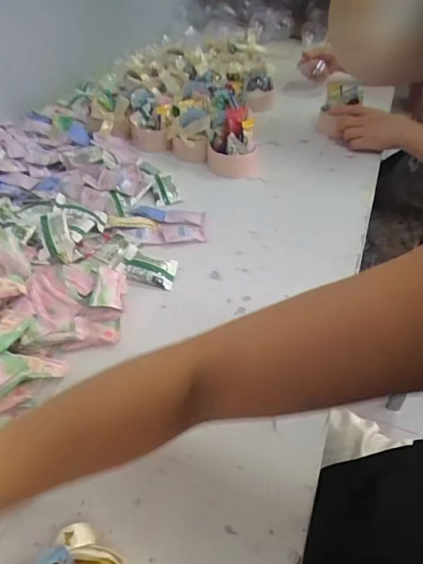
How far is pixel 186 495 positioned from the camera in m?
0.38

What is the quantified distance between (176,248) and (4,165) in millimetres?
332

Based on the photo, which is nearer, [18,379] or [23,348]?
[18,379]

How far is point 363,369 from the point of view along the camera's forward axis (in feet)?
0.94

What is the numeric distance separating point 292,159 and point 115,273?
436mm

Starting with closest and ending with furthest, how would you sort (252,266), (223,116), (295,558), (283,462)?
1. (295,558)
2. (283,462)
3. (252,266)
4. (223,116)

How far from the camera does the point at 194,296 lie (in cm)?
55.3

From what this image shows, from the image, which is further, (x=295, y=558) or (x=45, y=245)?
(x=45, y=245)

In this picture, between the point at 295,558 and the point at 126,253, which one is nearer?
the point at 295,558

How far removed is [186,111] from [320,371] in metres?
0.63

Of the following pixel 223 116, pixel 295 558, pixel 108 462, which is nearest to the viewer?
pixel 108 462

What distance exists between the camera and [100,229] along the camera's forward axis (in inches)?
24.98

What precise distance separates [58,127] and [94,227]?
35.7 centimetres

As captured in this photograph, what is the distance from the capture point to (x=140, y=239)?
2.046ft

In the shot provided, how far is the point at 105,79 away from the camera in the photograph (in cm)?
107.8

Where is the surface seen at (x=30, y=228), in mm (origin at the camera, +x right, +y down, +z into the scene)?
(-225, -66, 552)

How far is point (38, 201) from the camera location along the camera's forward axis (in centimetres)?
62.4

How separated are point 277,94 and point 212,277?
59.3 cm

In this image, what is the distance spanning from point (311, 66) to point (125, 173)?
2.003 feet

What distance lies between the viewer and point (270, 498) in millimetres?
377

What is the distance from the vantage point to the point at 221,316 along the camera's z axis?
534 millimetres

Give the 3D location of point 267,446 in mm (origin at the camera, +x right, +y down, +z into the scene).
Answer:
(51, 151, 407)

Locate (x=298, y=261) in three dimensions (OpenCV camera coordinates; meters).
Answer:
(0.121, -0.029, 0.615)
